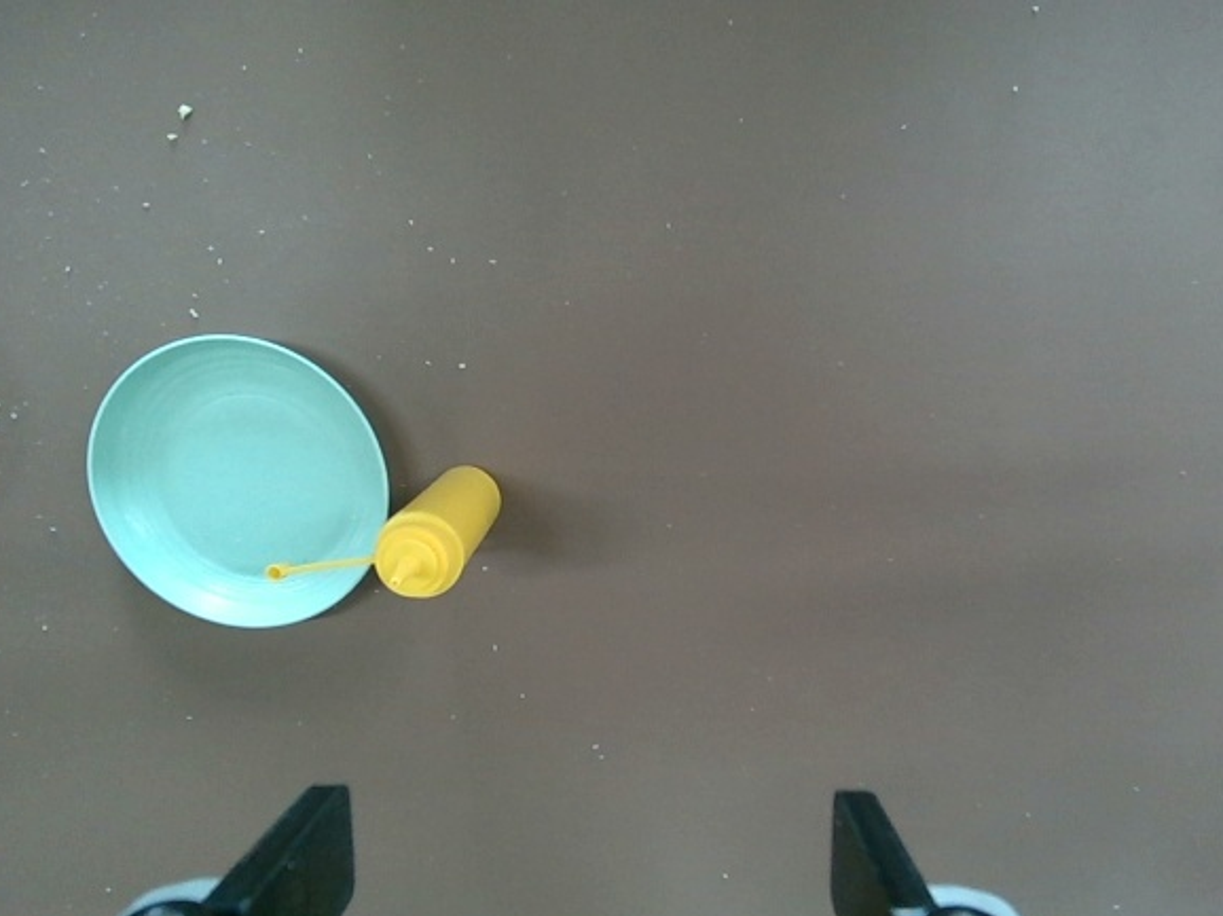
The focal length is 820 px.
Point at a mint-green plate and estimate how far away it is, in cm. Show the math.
Location: (233, 464)
Endpoints: (186, 610), (284, 350)
Apparent span = √((284 − 186)² + (610 − 350)²) = 278 px
Physical span ≈ 19.4 cm
Depth = focal length × physical span ÷ apparent span = 820 × 19.4 ÷ 278 = 57.2 cm
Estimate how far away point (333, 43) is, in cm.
50.0
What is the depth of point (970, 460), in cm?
56.8
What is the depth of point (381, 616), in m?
0.59
